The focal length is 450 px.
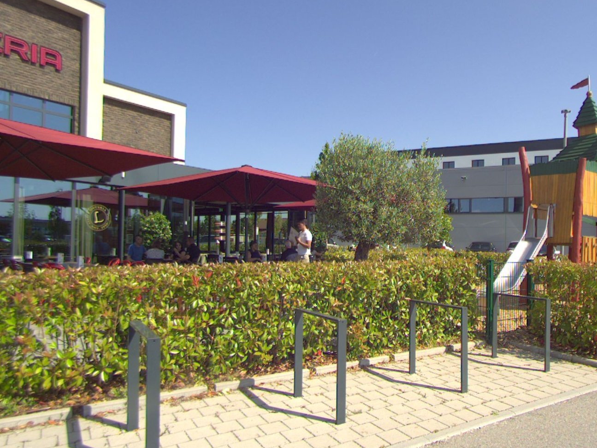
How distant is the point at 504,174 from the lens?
31898 mm

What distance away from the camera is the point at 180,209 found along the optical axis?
14.3 metres

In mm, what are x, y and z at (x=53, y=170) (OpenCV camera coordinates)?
(-5213, -1095, 10455)

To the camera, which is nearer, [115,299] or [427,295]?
[115,299]

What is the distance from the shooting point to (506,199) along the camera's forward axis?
3186 cm

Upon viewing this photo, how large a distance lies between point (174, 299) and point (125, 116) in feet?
49.5

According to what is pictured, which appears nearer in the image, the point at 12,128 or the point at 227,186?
the point at 12,128

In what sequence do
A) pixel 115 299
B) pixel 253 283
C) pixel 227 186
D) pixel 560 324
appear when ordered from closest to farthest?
pixel 115 299 → pixel 253 283 → pixel 560 324 → pixel 227 186

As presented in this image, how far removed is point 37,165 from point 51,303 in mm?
7493

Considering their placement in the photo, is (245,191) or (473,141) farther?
(473,141)

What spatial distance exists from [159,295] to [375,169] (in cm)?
362

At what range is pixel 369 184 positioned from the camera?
629 cm

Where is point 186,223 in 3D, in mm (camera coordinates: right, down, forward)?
(-3366, -1, 14309)

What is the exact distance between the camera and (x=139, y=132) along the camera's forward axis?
1894 cm

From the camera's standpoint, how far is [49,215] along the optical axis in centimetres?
5730

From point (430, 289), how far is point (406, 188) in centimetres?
140

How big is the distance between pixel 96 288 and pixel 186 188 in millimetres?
8981

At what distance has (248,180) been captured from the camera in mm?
13363

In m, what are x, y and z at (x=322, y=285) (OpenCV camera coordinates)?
(0.29, 0.68, 5.22)

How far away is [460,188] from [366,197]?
29668 mm

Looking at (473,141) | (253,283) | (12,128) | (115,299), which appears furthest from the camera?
(473,141)

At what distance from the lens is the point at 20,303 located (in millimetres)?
3781

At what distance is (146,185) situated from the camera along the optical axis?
12284 mm
